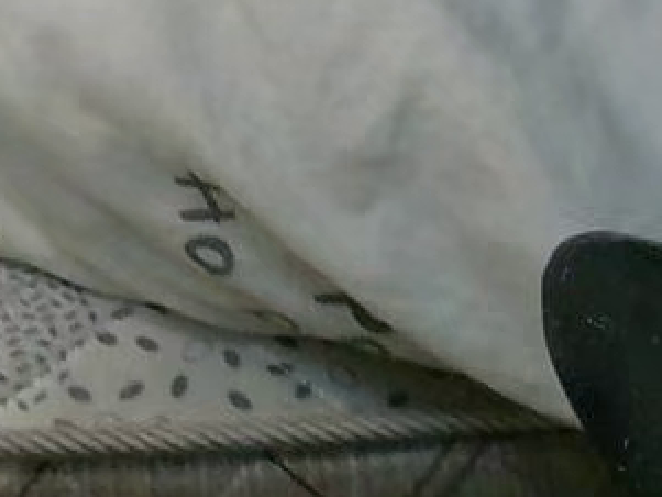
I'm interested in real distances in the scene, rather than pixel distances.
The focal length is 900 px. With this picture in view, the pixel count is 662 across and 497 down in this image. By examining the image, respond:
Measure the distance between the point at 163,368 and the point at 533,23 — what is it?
0.161 metres

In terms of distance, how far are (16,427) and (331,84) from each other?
0.493ft

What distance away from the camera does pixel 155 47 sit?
9.37 inches

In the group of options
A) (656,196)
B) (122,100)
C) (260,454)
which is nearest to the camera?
(656,196)

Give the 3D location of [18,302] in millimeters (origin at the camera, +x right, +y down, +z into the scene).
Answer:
(-111, 19, 308)

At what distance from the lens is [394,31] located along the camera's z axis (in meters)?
0.218

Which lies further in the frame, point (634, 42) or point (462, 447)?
point (462, 447)

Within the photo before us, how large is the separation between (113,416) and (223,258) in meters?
0.068

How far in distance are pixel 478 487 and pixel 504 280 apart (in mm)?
114

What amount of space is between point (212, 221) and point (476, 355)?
0.265ft

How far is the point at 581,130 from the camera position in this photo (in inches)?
8.12

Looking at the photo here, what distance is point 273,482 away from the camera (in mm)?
284

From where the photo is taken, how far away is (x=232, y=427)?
284 millimetres

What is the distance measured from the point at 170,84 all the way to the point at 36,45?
0.165 ft

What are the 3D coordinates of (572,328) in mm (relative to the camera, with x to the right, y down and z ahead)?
(26, 9, 102)

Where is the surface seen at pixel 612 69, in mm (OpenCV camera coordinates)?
(63, -41, 211)

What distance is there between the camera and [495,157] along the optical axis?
20.7 centimetres

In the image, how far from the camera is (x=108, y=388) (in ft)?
0.952

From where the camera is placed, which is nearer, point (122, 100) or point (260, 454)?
point (122, 100)

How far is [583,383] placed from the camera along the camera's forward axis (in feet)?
0.327

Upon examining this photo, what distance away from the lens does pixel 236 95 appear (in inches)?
9.00

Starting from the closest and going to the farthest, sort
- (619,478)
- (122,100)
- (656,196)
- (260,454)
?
(619,478) < (656,196) < (122,100) < (260,454)
